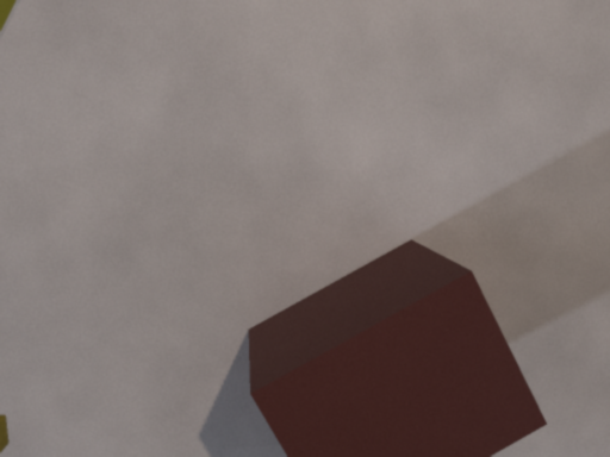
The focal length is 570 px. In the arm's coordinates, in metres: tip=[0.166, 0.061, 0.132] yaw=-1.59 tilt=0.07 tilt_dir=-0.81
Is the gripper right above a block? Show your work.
Block: at (391, 365)
Where the gripper would land: (287, 268)
Offset right in the picture ~ 0.024 m
Offset up in the picture ~ -0.016 m
Picture right, in the arm's axes = (cos(yaw), sin(yaw)) = (cos(-1.59), sin(-1.59)) = (-0.019, -1.000)
Picture up, in the arm's axes = (-sin(yaw), cos(yaw)) = (1.000, -0.019)
Move = offset right * picture right + offset up * picture up = 0.024 * (-0.019, -1.000) + (-0.016) * (1.000, -0.019) = (-0.016, -0.024) m
Target = tip + move = (0.166, 0.061) + (-0.016, -0.024) = (0.150, 0.037) m
Distance to move = sqrt((-0.016)**2 + (-0.024)**2) = 0.029 m
Lined up (within 0.02 m)? 0.029 >= 0.02, so no
